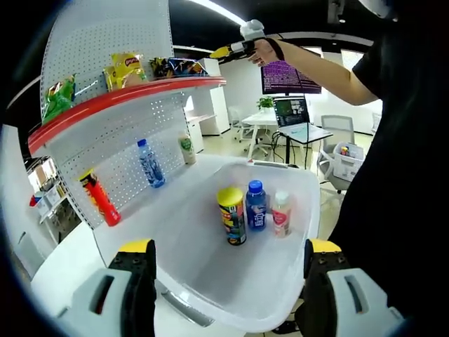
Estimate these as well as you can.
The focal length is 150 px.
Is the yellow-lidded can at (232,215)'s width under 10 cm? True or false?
true
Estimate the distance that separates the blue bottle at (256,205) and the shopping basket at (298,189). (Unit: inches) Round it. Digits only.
5
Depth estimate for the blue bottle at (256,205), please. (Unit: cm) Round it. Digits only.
43
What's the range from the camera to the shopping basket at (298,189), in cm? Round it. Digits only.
41
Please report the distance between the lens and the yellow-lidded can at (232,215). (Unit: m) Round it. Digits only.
0.38
